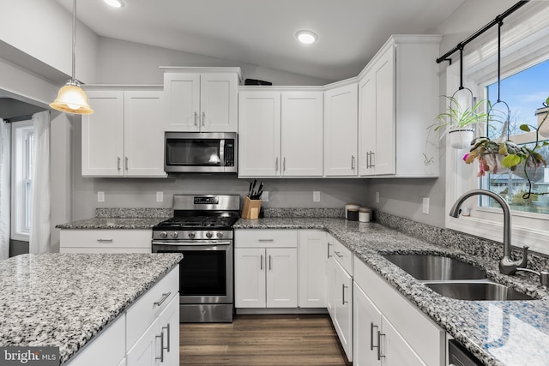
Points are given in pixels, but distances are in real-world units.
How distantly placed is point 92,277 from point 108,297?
10.1 inches

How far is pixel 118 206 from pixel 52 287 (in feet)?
8.10

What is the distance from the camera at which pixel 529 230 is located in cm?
128

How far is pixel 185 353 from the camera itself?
2.16 meters

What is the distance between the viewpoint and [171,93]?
285 centimetres

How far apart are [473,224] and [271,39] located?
2153 mm

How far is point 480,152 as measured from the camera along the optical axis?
1.36 m

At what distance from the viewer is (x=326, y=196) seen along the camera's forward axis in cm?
328

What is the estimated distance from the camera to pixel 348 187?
329 cm

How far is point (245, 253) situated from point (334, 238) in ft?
2.80

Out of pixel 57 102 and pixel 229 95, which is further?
pixel 229 95

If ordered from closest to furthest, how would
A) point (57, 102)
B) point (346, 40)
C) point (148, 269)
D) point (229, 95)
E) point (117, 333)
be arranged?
1. point (117, 333)
2. point (148, 269)
3. point (57, 102)
4. point (346, 40)
5. point (229, 95)

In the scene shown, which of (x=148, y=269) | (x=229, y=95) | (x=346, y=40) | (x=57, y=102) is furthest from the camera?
(x=229, y=95)

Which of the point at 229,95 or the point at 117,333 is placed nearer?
the point at 117,333

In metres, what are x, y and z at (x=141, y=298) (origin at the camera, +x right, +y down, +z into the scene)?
(-0.50, 0.43, 1.06)

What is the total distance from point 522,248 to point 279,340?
182 cm

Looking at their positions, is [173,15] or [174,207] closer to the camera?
[173,15]

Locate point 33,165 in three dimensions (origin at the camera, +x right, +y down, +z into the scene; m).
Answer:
(-2.64, -0.20, 3.09)

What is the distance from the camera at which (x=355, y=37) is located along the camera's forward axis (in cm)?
230

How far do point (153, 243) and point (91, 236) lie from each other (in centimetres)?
61

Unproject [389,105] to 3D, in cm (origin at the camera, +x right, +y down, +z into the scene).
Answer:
(79, -53, 195)

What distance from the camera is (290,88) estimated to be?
2898mm

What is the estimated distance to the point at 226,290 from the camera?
2.62 m
